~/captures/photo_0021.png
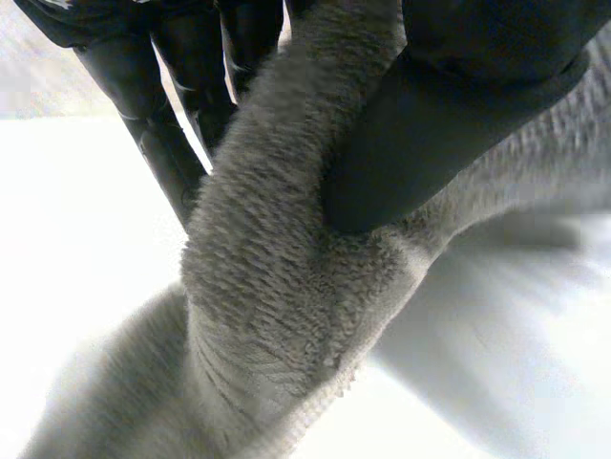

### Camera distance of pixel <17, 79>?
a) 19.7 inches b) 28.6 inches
a)

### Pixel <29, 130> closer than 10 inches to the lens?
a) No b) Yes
a)

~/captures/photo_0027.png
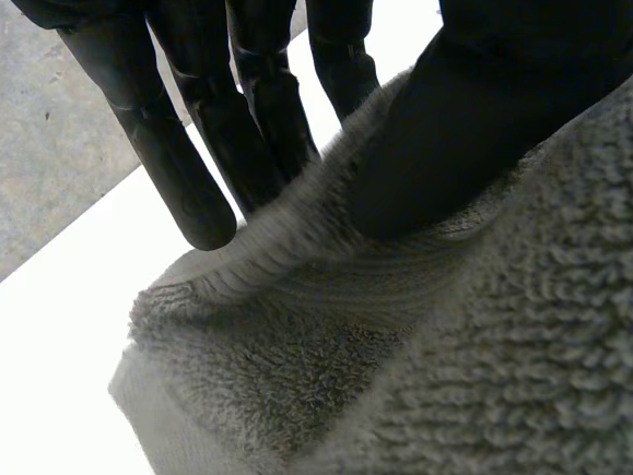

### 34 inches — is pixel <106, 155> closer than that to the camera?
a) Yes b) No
a)

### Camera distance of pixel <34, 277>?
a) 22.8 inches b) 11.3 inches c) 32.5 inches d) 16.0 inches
d)

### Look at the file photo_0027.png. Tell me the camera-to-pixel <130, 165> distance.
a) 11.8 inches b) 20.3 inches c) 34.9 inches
b)

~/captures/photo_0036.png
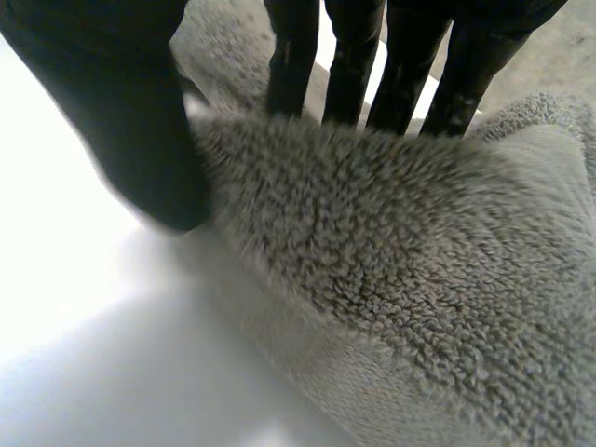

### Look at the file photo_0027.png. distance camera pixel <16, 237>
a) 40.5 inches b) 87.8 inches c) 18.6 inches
c)

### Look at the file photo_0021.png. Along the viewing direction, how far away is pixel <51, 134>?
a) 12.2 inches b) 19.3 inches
b)

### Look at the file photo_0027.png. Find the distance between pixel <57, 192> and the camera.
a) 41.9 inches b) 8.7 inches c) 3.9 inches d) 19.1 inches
d)

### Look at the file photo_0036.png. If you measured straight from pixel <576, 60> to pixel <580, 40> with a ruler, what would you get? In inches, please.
1.1 inches

